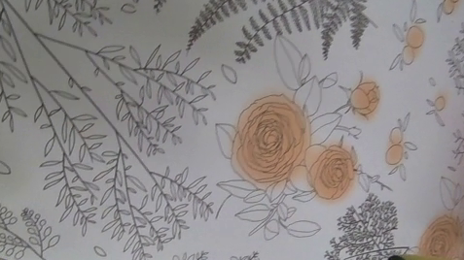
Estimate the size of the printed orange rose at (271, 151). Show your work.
True size ≈ 3.9 cm
Endpoints: (271, 95), (271, 183)
Apparent size = 183 - 95 = 88 px
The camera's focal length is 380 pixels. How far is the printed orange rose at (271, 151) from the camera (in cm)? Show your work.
Depth = focal length · true size / apparent size = 380 · 3.9 / 88 = 16.8 cm
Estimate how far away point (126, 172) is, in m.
0.14
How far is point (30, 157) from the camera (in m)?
0.13
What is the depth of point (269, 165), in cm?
16.7
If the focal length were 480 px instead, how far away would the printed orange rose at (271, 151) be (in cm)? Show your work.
Depth = focal length · true size / apparent size = 480 · 3.9 / 88 = 21.3 cm
